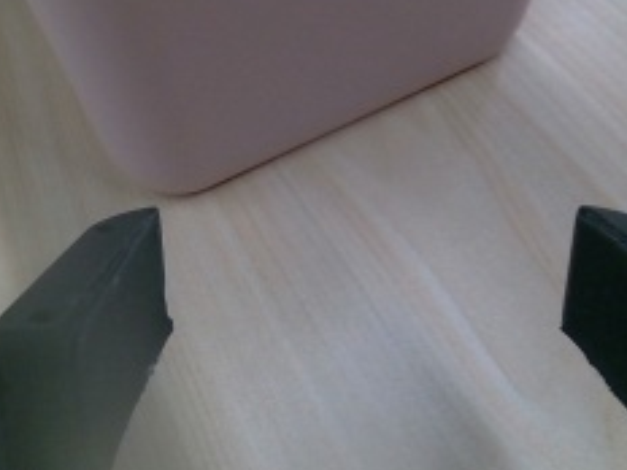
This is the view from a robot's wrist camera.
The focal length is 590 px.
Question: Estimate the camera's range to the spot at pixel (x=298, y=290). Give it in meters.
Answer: The depth is 0.159 meters.

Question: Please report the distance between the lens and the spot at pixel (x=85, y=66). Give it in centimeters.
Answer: It's roughly 13.6 centimeters from the lens.

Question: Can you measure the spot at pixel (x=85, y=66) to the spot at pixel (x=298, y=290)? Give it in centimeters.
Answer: Somewhere around 7.7 centimeters.

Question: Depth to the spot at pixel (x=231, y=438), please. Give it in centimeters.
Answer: Roughly 14.1 centimeters.

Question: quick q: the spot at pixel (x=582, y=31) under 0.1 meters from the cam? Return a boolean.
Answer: False

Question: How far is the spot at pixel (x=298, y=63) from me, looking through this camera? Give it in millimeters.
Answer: 153 millimeters.

